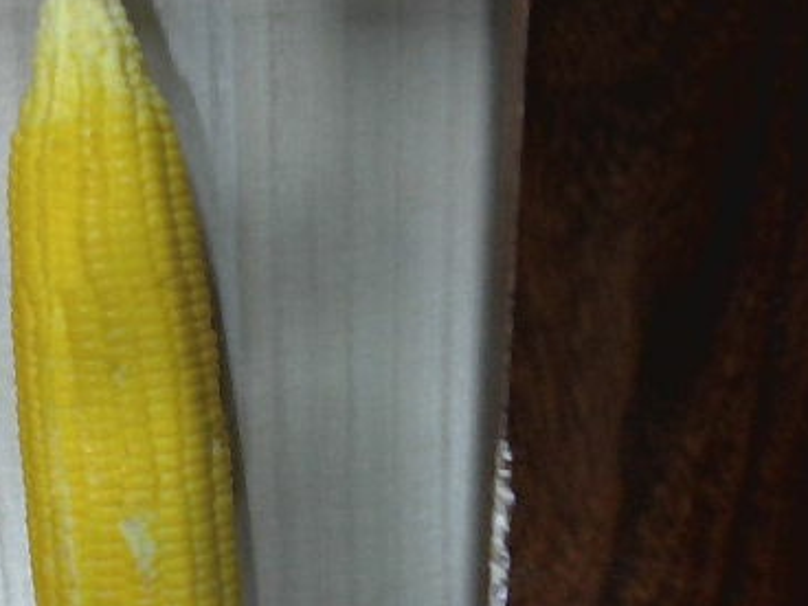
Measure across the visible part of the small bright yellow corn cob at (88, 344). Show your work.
Real size ≈ 4.6 cm
Opposite edges: (16, 351), (213, 332)
Size in the image = √((213 - 16)² + (351 - 332)²) = 198 px
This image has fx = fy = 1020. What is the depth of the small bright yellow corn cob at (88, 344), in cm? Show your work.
Depth = focal length · real size / size in the image = 1020 · 4.6 / 198 = 23.7 cm
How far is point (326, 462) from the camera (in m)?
0.280
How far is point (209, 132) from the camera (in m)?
0.262
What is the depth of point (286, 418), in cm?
27.7
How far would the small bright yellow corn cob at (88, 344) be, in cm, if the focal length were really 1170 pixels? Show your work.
Depth = focal length · real size / size in the image = 1170 · 4.6 / 198 = 27.2 cm
